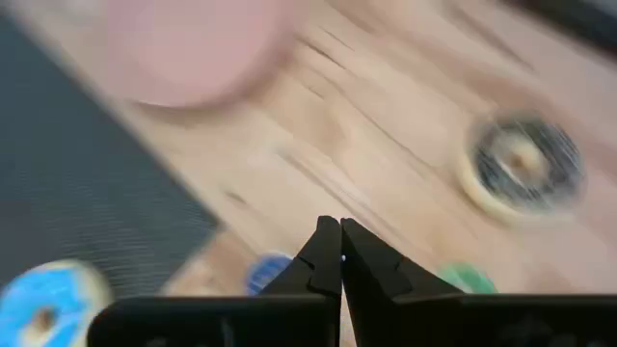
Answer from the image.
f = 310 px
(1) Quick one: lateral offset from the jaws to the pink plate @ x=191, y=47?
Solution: 0.126m to the left, more or less.
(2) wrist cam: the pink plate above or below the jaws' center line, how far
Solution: A correction of 0.067m up.
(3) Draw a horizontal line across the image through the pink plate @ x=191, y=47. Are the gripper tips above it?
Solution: No.
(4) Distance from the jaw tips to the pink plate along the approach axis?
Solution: 0.233m in the pointing direction.
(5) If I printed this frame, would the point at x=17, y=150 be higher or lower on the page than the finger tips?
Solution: In the frame, the point at x=17, y=150 appears higher than the finger tips.
